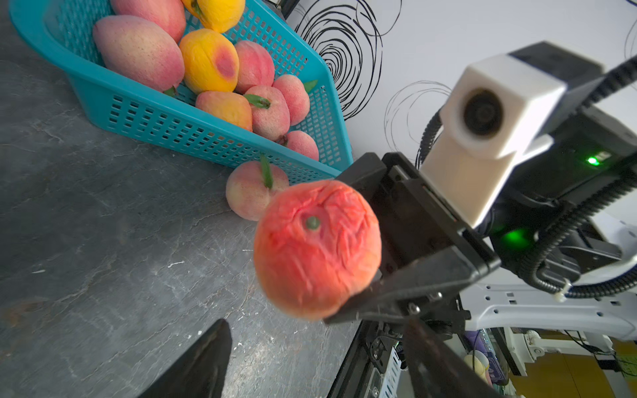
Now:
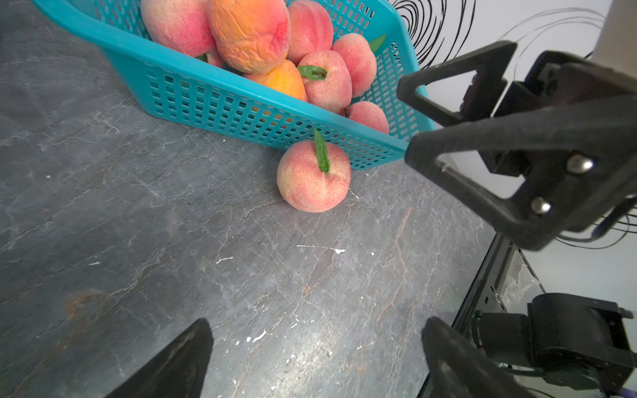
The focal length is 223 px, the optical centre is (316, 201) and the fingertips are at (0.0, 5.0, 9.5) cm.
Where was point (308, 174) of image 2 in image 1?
[255, 189]
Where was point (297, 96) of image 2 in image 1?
[244, 123]
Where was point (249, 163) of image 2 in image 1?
[198, 176]
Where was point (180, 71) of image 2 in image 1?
[149, 102]
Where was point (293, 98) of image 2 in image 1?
[243, 130]
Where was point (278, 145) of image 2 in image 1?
[226, 162]
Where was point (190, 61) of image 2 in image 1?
[160, 96]
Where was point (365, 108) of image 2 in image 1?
[300, 137]
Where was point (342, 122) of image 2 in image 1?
[282, 151]
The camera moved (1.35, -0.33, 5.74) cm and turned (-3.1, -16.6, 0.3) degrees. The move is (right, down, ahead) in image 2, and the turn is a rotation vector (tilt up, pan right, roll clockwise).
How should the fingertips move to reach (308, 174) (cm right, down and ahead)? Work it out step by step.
In image 1: (255, 189)
Lens distortion: small
With the camera's turn undone = (255, 189) rotated by (3.1, 16.6, -0.3) degrees = (321, 178)
Parallax in x = 321 - 308 = 13 px
Pixels from centre = 321 - 316 = 5 px
Depth = (focal length × move right - pixels from centre × move ahead) / parallax = (223 × 1.35 - 5 × 5.74) / 13 = (301.05 - 28.7) / 13 = 272.35 / 13 = 21.0 cm
Right of the camera = (x - centre x) × depth / focal length = (308 - 316) × 21.0 / 223 = -0.8 cm
Down from the camera = (y - centre y) × depth / focal length = (174 - 201) × 21.0 / 223 = -2.5 cm
Offset = (right, down, depth) - fingertips = (-0.8, -2.5, 21.0) - (0.0, 5.0, 9.5) = (-0.8, -7.5, 11.5) cm
Would the fingertips close on that exact spot? no
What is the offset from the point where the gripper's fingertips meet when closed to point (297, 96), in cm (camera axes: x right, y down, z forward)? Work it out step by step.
In image 1: (244, 123)
Lens distortion: small
With the camera's turn undone = (244, 123) rotated by (3.1, 16.6, -0.3) degrees = (310, 114)
Parallax in y = 114 - 96 = 18 px
Pixels from centre = 114 - 201 = -87 px
Depth = (focal length × move down - pixels from centre × move ahead) / parallax = (223 × (-0.33) - (-87) × 5.74) / 18 = (-73.59 - (-499.38)) / 18 = 425.79 / 18 = 23.7 cm
Right of the camera ≈ -2.0 cm
Down from the camera ≈ -10.4 cm
Offset = (right, down, depth) - fingertips = (-2.0, -10.4, 23.7) - (0.0, 5.0, 9.5) = (-2.0, -15.4, 14.2) cm
Would the fingertips close on that exact spot? no
